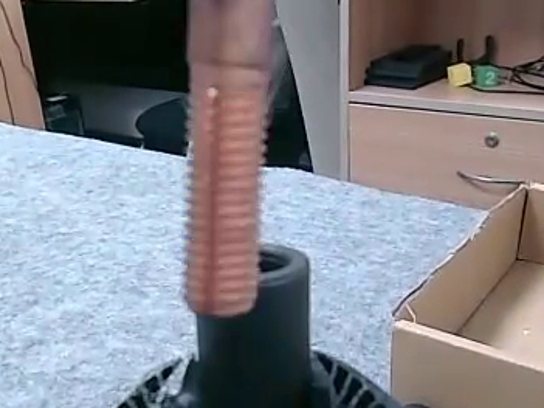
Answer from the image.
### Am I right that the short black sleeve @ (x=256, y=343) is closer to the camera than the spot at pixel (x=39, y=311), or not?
Yes.

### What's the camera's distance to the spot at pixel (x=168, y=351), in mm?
From where the picture was taken, the spot at pixel (x=168, y=351) is about 300 millimeters away.

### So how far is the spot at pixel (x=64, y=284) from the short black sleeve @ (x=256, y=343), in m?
A straight line from the spot at pixel (x=64, y=284) to the short black sleeve @ (x=256, y=343) would be 0.268 meters long.

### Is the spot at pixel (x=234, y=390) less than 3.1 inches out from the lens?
No.

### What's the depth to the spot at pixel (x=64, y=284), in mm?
The depth of the spot at pixel (x=64, y=284) is 358 millimeters.

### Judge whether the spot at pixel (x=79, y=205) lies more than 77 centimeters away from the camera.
No.

